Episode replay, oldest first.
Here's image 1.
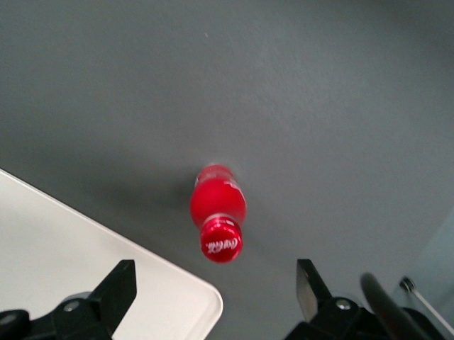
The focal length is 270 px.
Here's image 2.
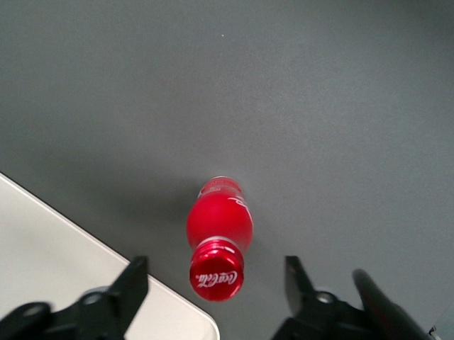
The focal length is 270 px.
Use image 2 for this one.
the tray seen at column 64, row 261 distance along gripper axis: 14.0 centimetres
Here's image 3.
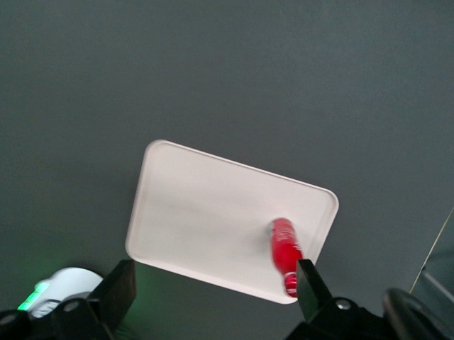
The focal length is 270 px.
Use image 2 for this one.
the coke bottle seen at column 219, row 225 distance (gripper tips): 2.3 centimetres
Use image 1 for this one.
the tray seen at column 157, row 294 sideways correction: left: 8.7 centimetres
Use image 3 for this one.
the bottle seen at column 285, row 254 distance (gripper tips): 27.9 centimetres
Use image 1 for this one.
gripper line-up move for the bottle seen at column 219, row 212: right: 0.1 centimetres and up: 1.9 centimetres
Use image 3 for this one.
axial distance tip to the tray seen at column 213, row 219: 36.9 centimetres
